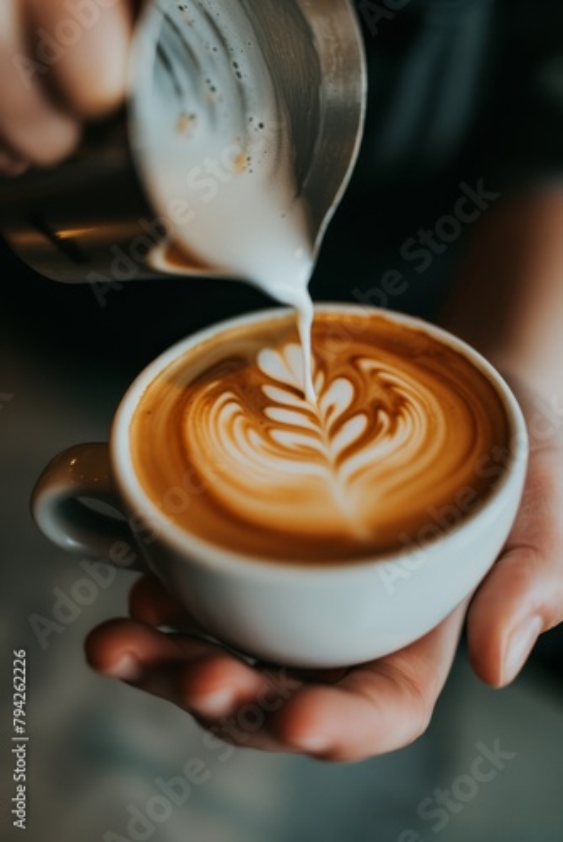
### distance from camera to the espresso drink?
About 13.8 in.

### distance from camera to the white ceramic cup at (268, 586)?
About 11.9 in.

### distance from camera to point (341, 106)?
About 14.5 in.

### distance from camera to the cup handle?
About 15.0 in.

